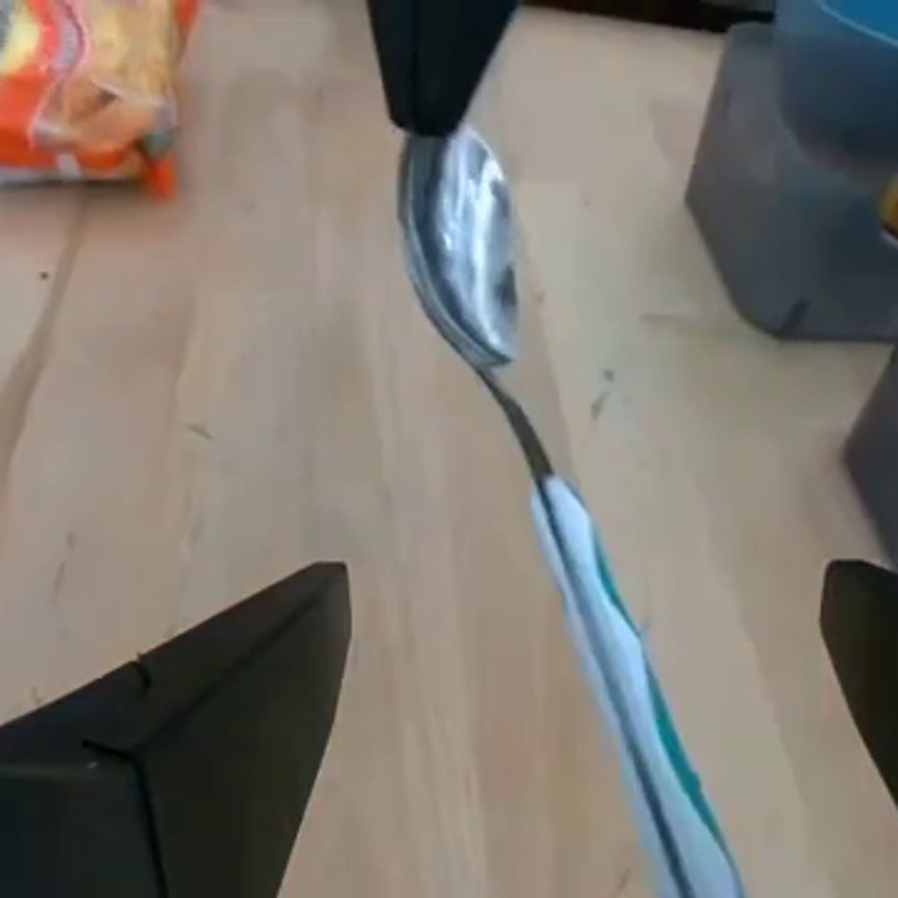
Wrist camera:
**Question:** If the grey bin @ (796, 160) were pushed to the right in the image, would it end up nearer the photo's centre?
(A) no (B) yes
**Answer:** A

**Question:** If the image were rotated by four quarter turns, would the grey bin @ (796, 160) sit on the right or left?
(A) left (B) right
**Answer:** B

